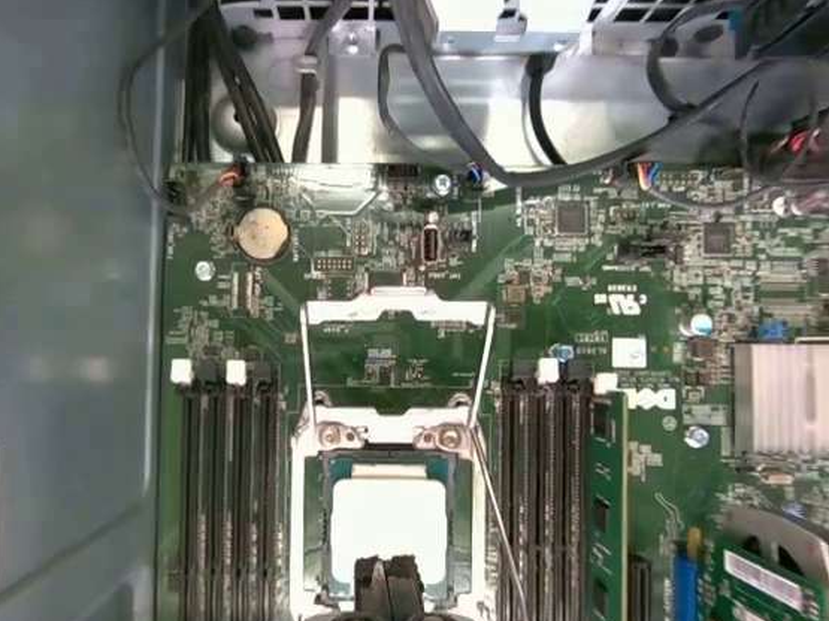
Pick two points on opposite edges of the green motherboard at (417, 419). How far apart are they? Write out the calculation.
True size ≈ 22.7 cm
Edges: (159, 410), (737, 431)
Size in pixels = √((737 - 159)² + (431 - 410)²) = 578 px
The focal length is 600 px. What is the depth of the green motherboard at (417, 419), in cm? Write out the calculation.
Depth = focal length · true size / size in pixels = 600 · 22.7 / 578 = 23.6 cm
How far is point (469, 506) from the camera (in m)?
0.23
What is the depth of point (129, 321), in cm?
20.7
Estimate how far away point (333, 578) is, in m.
0.23
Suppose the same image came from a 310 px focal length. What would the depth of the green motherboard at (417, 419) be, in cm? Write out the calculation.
Depth = focal length · true size / size in pixels = 310 · 22.7 / 578 = 12.2 cm
